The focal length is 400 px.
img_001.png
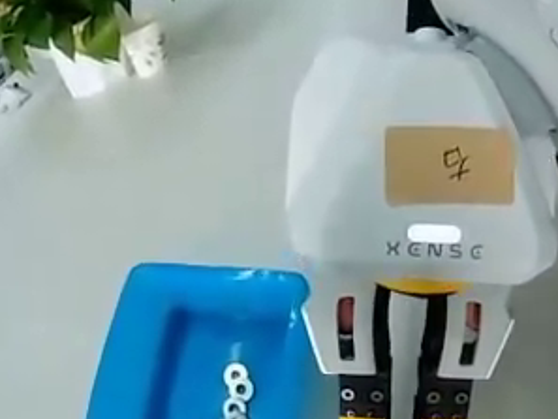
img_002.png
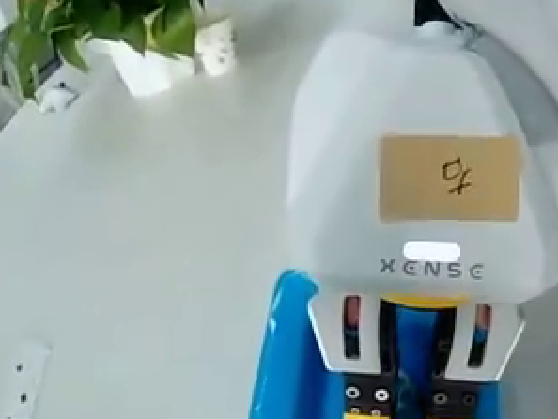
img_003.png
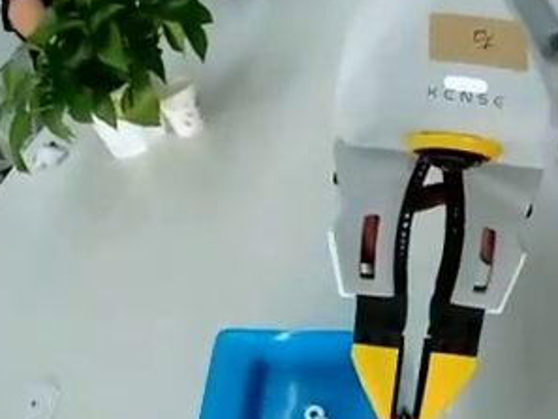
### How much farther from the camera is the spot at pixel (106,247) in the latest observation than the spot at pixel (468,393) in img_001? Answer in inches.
14.6 in

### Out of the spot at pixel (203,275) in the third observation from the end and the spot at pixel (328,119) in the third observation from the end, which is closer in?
the spot at pixel (328,119) in the third observation from the end

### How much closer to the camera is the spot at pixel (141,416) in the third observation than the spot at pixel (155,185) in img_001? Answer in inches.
2.4 in

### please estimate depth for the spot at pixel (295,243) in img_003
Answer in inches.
roughly 15.8 in

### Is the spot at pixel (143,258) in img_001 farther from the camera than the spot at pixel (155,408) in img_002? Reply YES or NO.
YES

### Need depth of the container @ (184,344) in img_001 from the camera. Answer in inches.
roughly 10.2 in

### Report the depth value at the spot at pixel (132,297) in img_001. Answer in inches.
roughly 9.5 in

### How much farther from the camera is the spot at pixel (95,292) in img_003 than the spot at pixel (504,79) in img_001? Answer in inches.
15.1 in

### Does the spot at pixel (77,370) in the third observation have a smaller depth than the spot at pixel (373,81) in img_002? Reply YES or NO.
NO

